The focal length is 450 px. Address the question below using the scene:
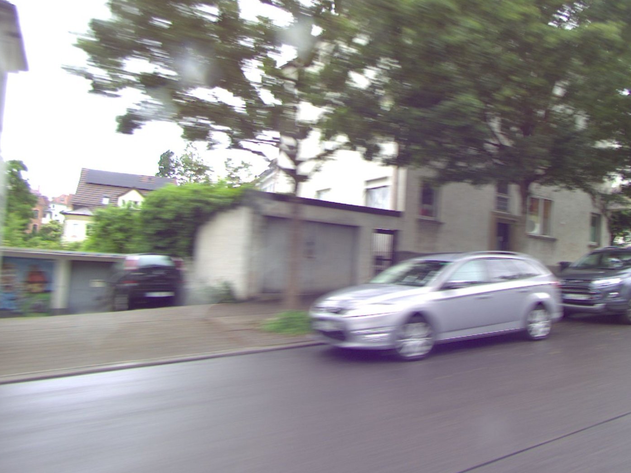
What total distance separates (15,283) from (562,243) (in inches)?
847

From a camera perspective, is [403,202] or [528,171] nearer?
[528,171]

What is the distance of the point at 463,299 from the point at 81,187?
50.9 metres

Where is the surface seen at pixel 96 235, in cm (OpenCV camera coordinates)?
(-1196, -4, 2467)

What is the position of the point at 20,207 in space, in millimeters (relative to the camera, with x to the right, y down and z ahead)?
(-31350, -2971, 48249)

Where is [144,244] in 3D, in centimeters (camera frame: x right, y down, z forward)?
(-563, 26, 1487)

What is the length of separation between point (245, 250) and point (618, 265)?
28.7 ft

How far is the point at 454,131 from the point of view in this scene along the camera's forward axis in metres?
9.98

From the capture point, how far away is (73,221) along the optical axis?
4632 centimetres

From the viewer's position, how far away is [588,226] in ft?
67.1

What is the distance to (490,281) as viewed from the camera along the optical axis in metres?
7.10

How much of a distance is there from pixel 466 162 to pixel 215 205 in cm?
705

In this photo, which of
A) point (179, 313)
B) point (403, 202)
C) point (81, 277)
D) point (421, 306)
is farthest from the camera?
point (81, 277)

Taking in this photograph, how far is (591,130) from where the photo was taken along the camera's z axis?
40.1ft

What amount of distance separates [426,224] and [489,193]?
336 cm

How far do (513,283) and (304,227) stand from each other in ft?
22.1

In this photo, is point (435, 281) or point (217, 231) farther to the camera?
point (217, 231)

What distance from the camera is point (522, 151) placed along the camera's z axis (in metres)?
11.2

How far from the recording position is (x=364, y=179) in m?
16.3

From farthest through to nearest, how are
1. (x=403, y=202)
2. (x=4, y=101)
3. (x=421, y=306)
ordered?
(x=403, y=202), (x=4, y=101), (x=421, y=306)

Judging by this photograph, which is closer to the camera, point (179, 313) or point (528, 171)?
point (179, 313)

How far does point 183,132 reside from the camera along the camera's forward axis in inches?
407

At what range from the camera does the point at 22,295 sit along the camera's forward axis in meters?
16.3
